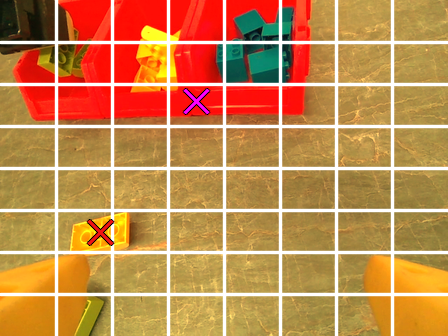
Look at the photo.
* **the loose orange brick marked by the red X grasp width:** 4 centimeters
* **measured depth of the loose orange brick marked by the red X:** 28 centimeters
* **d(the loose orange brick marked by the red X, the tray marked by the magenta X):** 17 centimeters
